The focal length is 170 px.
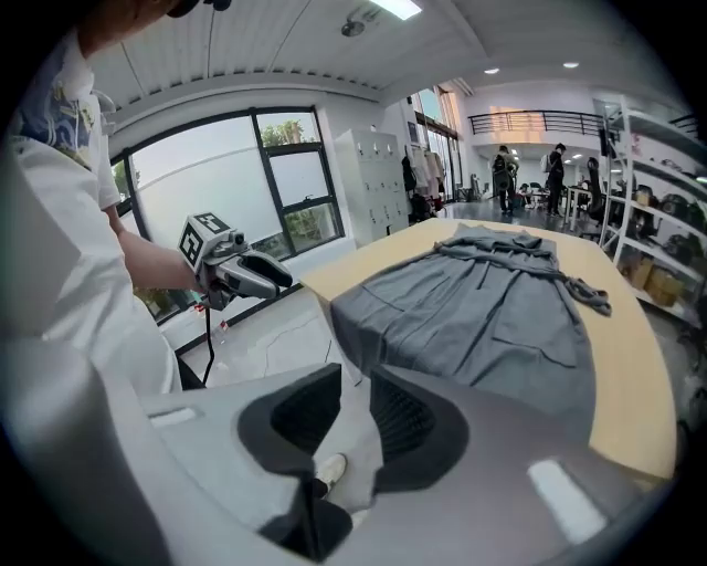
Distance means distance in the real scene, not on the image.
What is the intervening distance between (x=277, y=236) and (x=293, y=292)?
32.69 inches

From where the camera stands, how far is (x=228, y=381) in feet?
3.497

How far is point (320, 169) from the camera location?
226.5cm

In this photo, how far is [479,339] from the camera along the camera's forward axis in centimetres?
21.0

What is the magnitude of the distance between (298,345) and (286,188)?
206.4 centimetres

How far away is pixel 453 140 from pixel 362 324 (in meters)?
6.980

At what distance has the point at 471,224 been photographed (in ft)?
2.583

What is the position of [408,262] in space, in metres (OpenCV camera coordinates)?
(0.159, -0.064, 0.486)

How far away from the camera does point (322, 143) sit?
81.96 inches

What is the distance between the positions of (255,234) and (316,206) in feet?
3.338

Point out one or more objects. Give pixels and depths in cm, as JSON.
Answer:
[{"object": "garment", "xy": [476, 310], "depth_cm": 25.7}]

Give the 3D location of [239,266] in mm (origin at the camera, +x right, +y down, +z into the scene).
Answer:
(-177, -26, 224)

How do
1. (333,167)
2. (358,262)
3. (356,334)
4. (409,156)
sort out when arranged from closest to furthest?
(356,334)
(358,262)
(333,167)
(409,156)

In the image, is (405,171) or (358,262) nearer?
(358,262)

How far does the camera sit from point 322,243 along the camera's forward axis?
265.1 centimetres

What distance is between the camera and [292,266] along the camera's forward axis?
7.101 feet

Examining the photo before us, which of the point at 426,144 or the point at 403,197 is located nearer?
the point at 403,197

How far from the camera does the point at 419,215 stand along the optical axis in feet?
10.456
